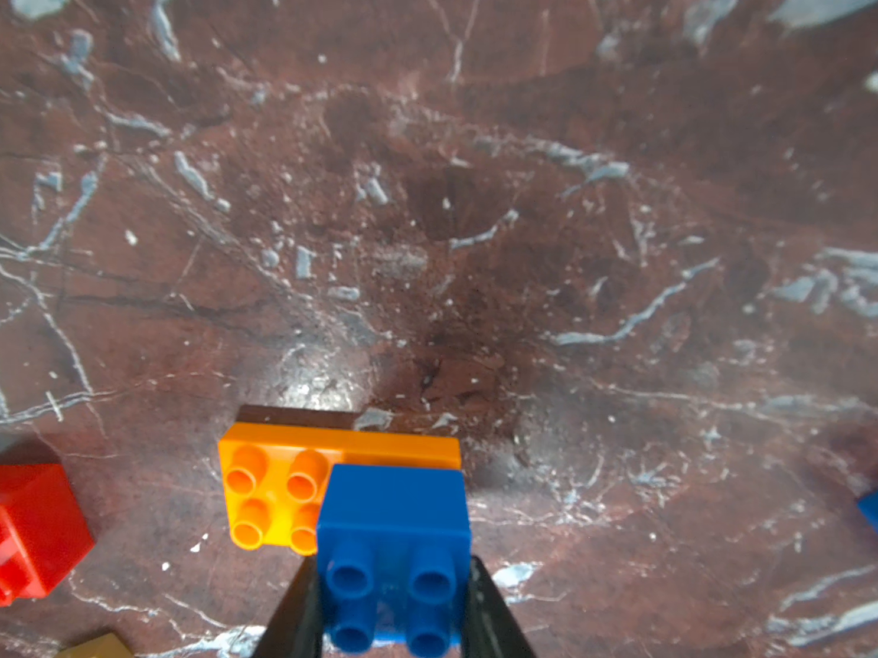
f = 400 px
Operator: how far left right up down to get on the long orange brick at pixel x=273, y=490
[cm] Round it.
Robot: Left: 3 centimeters / up: 1 centimeter
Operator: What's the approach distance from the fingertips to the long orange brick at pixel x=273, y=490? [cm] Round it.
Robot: 2 centimeters
